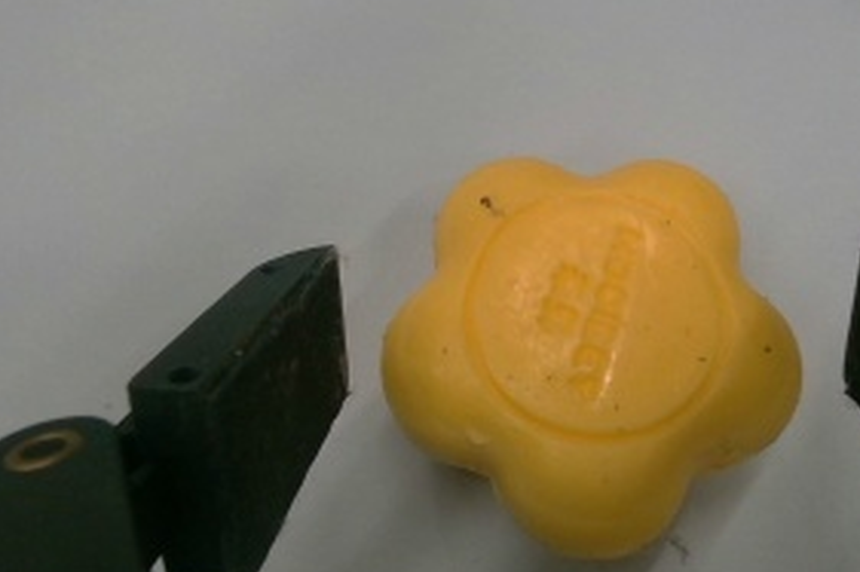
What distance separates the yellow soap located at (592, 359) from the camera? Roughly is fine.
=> Roughly 9 cm.
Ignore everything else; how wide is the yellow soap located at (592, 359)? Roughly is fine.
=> Roughly 6 cm.
